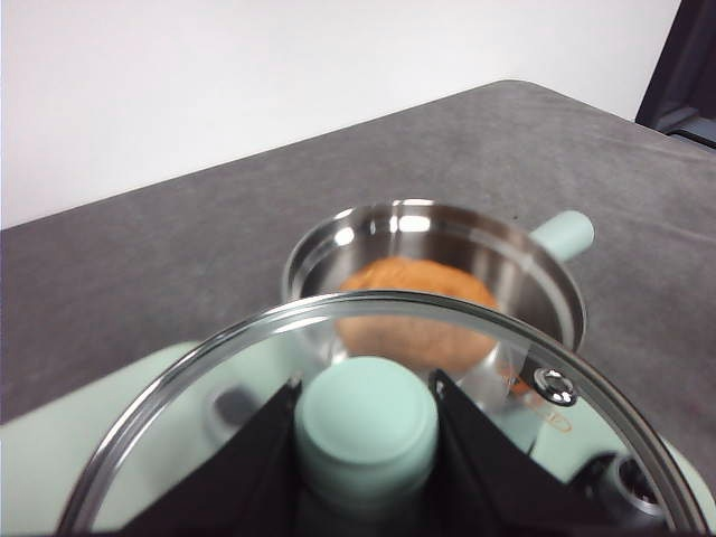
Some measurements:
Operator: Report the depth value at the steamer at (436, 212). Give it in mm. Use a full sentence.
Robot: The depth of the steamer at (436, 212) is 323 millimeters.
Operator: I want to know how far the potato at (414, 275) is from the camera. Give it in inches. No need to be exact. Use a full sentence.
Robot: The camera is separated from the potato at (414, 275) by 11 inches.
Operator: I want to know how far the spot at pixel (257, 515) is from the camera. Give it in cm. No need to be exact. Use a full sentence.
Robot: The spot at pixel (257, 515) lies at roughly 8 centimeters from the camera.
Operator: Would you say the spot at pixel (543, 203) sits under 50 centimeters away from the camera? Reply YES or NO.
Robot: NO
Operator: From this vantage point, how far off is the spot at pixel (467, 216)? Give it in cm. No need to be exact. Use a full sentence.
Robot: Looking through the camera, the spot at pixel (467, 216) is about 32 centimeters away.
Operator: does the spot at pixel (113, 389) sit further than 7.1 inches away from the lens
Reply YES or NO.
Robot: YES
